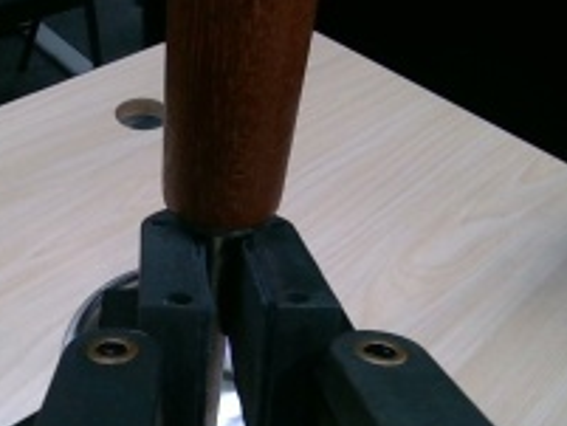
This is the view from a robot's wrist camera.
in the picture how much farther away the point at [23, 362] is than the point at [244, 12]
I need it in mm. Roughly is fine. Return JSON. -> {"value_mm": 261}
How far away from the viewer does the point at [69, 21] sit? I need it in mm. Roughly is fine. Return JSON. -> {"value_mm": 1888}
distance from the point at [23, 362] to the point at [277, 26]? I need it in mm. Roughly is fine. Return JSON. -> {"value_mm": 321}
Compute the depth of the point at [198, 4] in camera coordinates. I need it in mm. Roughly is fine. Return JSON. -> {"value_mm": 80}
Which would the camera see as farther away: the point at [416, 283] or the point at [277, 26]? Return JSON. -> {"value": "point at [416, 283]"}
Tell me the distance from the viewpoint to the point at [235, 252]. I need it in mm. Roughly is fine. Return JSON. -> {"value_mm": 100}
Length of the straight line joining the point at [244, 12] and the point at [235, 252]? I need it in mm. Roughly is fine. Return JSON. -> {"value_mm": 38}
